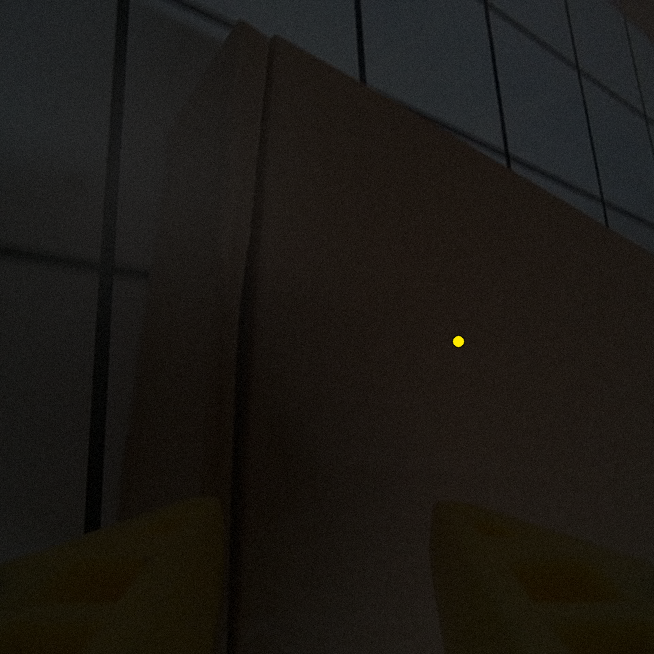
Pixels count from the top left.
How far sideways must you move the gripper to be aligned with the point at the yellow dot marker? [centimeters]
3.9 right
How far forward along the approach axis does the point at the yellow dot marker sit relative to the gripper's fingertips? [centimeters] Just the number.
7.1
